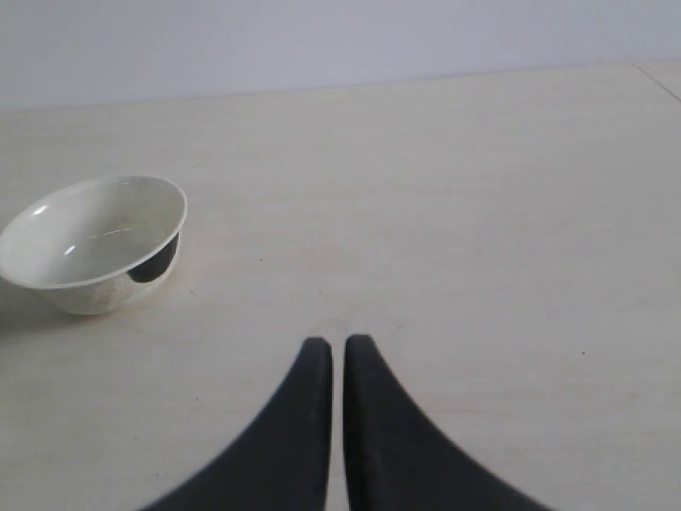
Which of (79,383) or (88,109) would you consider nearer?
(79,383)

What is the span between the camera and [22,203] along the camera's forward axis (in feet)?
1.62

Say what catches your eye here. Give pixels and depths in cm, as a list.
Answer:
- white bowl (94,241): 41.3 cm

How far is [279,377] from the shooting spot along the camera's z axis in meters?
0.32

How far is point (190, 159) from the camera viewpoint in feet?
1.78

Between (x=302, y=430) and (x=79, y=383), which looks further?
(x=79, y=383)

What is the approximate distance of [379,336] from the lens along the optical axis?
0.34 metres

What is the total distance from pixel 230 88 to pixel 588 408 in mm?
538

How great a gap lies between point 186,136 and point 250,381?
351mm

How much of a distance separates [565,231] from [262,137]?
1.059ft

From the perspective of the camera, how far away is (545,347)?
0.32 metres

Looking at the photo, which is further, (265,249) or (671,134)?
(671,134)

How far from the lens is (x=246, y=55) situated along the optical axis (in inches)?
25.01

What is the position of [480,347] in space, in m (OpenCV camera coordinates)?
(0.088, 0.070, 0.326)

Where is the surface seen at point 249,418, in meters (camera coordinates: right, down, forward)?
(-0.051, 0.104, 0.298)

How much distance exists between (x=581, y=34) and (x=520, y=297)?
1.450 feet

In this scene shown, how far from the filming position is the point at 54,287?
1.047ft

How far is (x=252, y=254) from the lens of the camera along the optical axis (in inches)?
16.26
